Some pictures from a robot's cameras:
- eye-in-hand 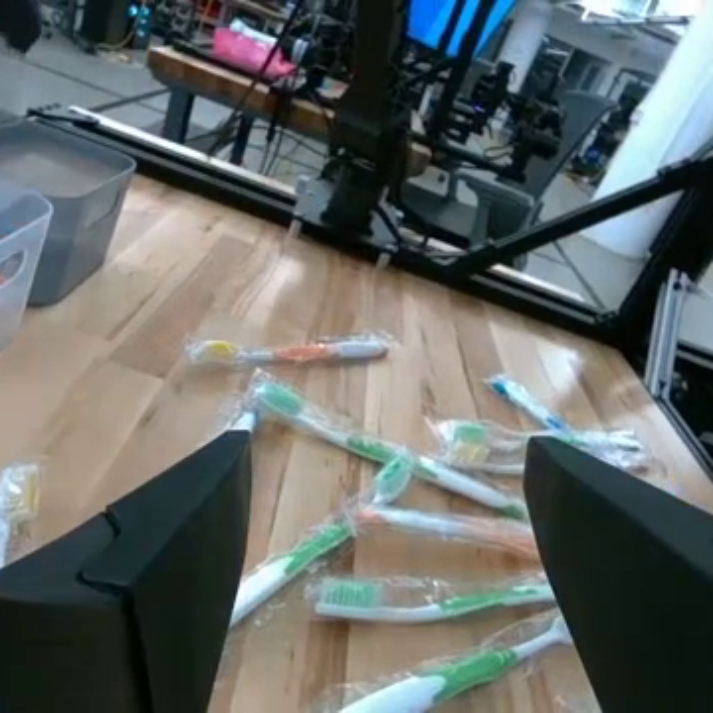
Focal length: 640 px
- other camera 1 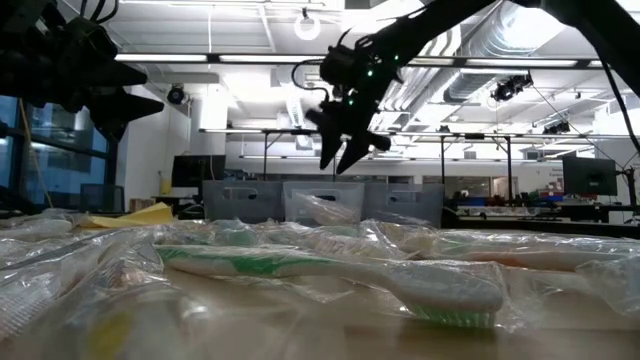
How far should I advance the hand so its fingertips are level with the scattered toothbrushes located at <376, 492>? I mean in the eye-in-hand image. 221 mm.
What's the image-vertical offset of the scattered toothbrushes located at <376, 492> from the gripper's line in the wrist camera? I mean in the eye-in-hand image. Down by 138 mm.
